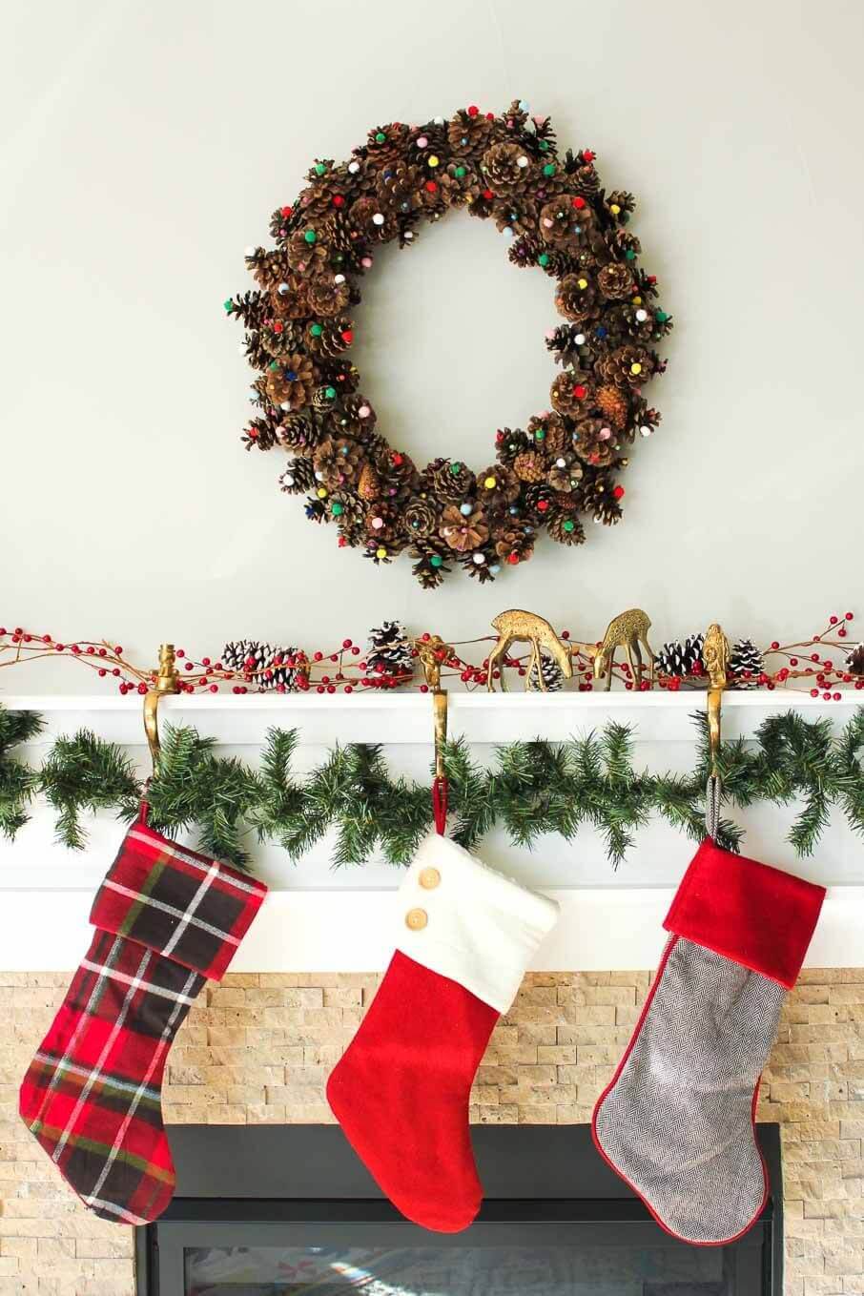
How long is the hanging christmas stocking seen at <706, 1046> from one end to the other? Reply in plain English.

Taking its longest dimension, the hanging christmas stocking seen at <706, 1046> measures about 0.45 m.

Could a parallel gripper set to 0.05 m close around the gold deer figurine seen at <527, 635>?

No.

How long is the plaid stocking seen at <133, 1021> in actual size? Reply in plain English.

At full length, the plaid stocking seen at <133, 1021> measures close to 0.44 m.

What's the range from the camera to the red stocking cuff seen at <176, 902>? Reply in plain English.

The range from the camera to the red stocking cuff seen at <176, 902> is 1.51 m.

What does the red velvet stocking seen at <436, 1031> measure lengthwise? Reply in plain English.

From one end to the other, the red velvet stocking seen at <436, 1031> is roughly 0.43 m.

